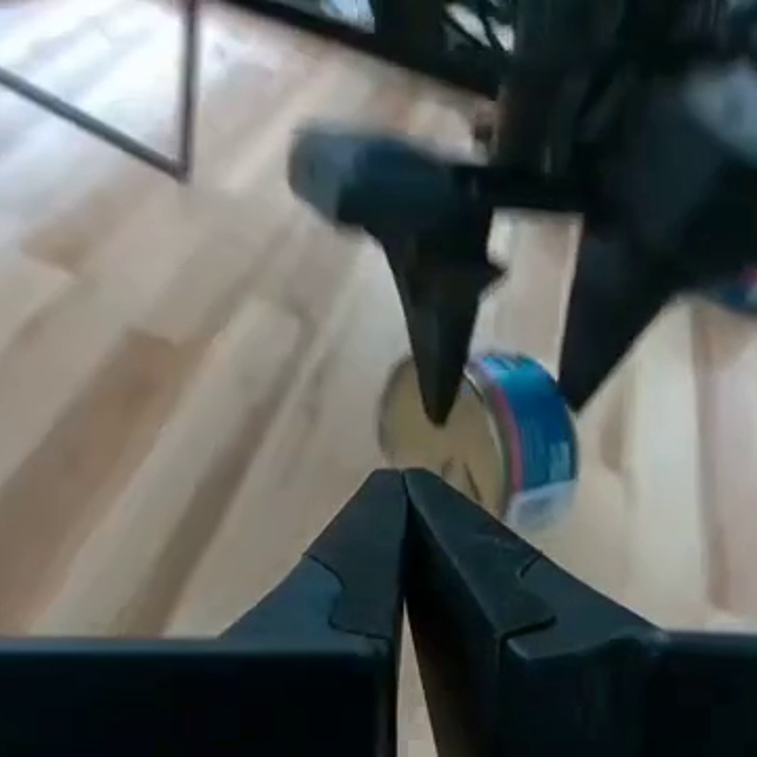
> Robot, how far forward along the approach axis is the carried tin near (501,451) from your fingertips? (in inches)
Approx. 5.1 inches.
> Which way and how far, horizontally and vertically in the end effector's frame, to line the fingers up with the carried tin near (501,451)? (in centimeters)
Right: 4.7 centimeters / down: 5.3 centimeters.
